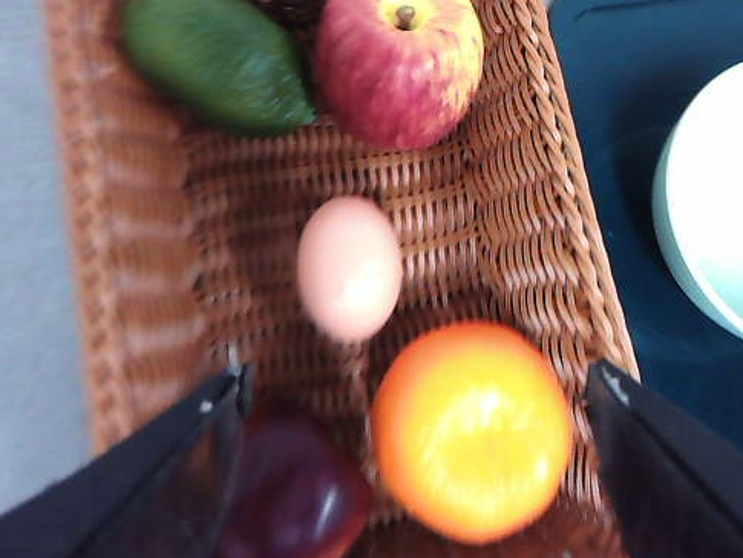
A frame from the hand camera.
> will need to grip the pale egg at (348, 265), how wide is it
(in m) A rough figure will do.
0.04
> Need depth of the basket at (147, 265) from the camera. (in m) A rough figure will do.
0.27
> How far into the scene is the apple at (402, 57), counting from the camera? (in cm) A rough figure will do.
26
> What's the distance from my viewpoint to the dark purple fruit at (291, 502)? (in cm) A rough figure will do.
24
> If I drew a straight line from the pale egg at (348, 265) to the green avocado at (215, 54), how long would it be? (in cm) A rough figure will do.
10
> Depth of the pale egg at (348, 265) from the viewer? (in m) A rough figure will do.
0.28
